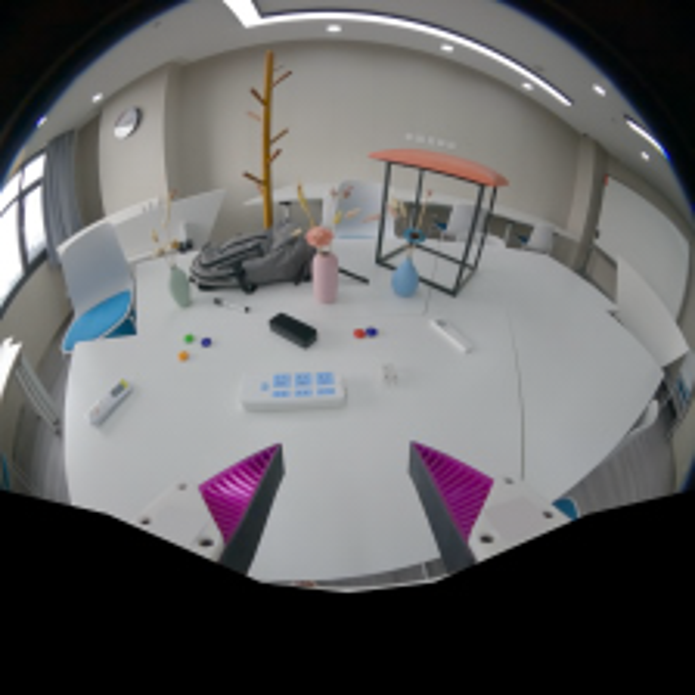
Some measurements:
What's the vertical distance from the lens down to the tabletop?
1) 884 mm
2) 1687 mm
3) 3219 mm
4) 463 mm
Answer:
4
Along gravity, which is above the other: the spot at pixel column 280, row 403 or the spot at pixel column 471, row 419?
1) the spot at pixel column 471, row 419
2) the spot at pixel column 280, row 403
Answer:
2
